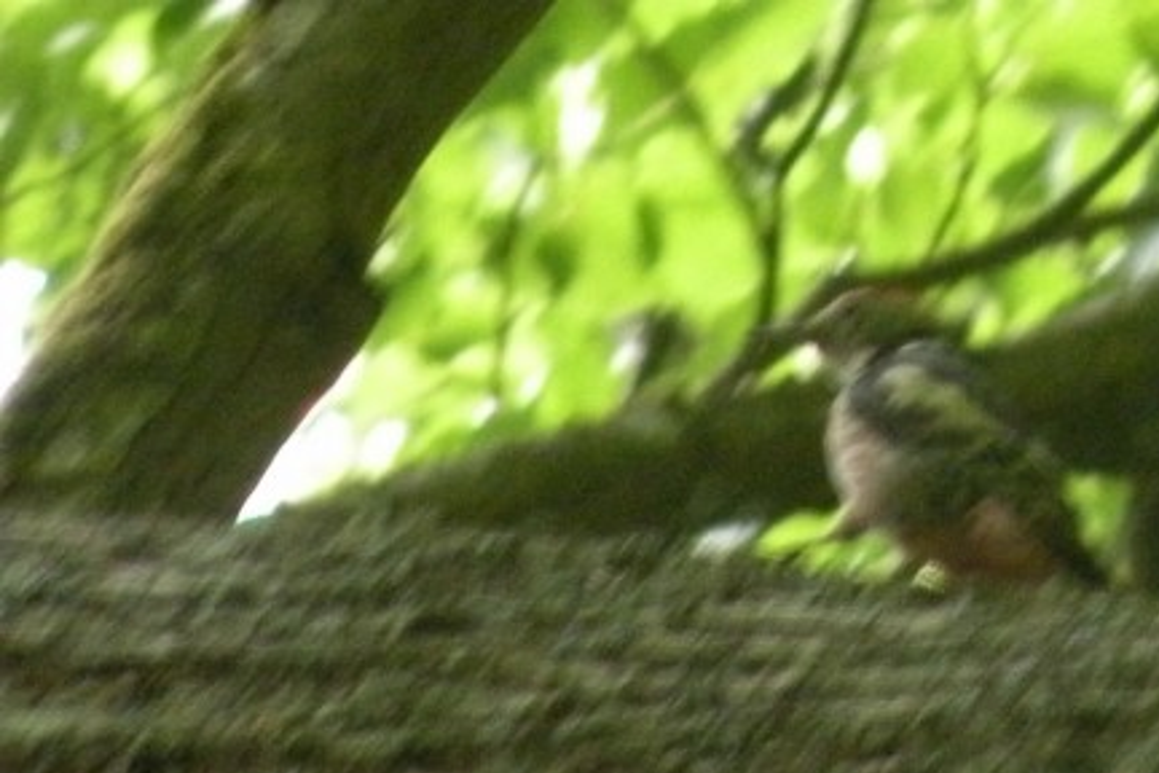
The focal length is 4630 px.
1. What depth does the camera see the bird at (meters)? Answer in a sentence.
The bird sits about 1.91 m away.
